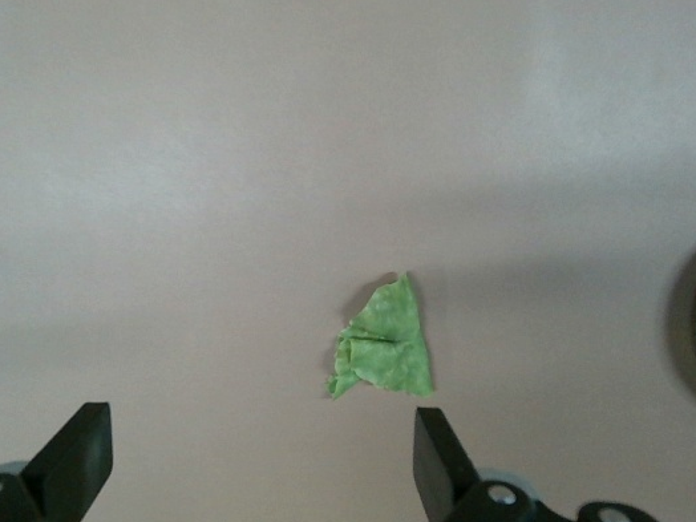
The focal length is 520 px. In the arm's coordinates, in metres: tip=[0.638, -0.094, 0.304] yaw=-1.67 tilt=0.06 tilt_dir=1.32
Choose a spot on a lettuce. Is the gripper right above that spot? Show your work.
Lettuce: pixel (384, 340)
Going straight down, the gripper lands at: (305, 280)
Offset right in the picture: about 0.070 m
Offset up in the picture: about -0.052 m
Picture right, in the arm's axes = (cos(yaw), sin(yaw)) = (cos(-1.67), sin(-1.67)) = (-0.099, -0.995)
Picture up, in the arm's axes = (-sin(yaw), cos(yaw)) = (0.995, -0.099)
Move = offset right * picture right + offset up * picture up = 0.070 * (-0.099, -0.995) + (-0.052) * (0.995, -0.099) = (-0.059, -0.065) m
New position = tip + move = (0.638, -0.094) + (-0.059, -0.065) = (0.579, -0.159) m
Distance to move = sqrt((-0.059)^2 + (-0.065)^2) = 0.088 m
Lined up (within 0.02 m)? 0.088 >= 0.02, so no
